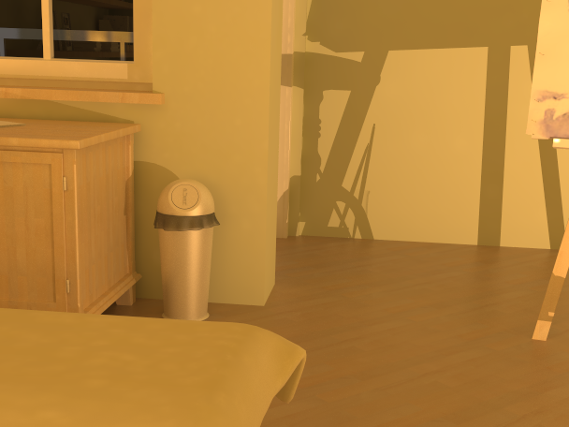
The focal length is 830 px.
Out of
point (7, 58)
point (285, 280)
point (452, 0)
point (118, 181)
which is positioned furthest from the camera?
point (452, 0)

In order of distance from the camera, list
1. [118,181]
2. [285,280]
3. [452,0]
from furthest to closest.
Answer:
[452,0] > [285,280] > [118,181]

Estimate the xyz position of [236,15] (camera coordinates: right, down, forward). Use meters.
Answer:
(-0.18, -0.75, 3.18)

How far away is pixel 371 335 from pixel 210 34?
130 centimetres

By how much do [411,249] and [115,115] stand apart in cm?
188

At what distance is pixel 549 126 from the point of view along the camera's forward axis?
9.89 feet

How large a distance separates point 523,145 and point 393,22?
0.96 metres

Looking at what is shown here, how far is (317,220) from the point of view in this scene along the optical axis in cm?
472

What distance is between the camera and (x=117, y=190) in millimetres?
3151

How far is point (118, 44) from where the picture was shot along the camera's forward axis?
3.41 m

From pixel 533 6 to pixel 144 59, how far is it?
85.1 inches

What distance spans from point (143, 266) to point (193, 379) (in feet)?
6.49

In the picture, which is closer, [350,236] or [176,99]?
[176,99]

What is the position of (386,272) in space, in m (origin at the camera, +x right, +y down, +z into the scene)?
(0.49, 0.28, 3.98)

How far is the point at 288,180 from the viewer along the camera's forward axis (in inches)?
181

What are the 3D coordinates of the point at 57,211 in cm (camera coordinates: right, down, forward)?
(-73, -1, 268)

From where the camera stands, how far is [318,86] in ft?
15.0

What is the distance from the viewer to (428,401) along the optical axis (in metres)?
2.48

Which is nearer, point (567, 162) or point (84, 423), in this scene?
point (84, 423)

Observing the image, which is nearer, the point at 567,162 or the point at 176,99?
the point at 176,99

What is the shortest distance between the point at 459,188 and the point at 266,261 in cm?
163

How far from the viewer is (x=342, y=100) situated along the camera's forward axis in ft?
15.0

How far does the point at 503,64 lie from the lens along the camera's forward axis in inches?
175
